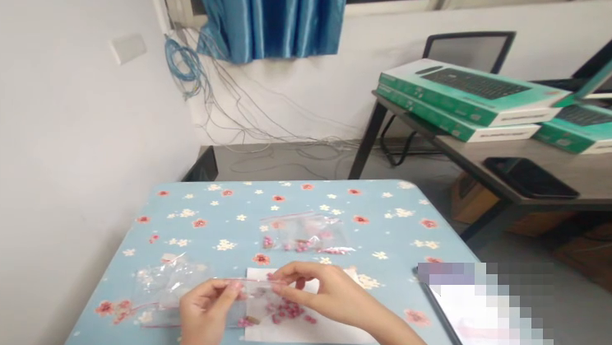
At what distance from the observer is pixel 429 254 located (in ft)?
1.541

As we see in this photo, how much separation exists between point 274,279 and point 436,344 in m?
0.223

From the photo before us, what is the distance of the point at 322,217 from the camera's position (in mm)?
516

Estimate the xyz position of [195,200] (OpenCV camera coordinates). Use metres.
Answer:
(-0.241, 0.080, 0.531)

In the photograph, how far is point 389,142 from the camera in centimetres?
222.9

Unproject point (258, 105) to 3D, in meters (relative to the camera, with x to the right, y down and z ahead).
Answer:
(-0.351, -0.623, 1.924)

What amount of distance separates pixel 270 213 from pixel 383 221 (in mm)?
212

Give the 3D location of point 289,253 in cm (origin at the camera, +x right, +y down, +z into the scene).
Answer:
(-2.8, 18.3, 43.0)

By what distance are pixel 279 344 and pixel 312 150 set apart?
75.43 inches

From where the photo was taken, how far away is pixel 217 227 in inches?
18.35

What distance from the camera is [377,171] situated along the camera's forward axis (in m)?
1.980

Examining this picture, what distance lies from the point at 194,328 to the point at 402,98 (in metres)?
0.996

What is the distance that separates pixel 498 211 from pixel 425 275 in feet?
0.875

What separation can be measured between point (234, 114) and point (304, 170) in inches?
29.75

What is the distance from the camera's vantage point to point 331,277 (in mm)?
281

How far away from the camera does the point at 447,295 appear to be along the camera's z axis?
40.6 centimetres

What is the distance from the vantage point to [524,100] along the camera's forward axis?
28.76 inches

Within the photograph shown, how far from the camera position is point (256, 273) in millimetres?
381
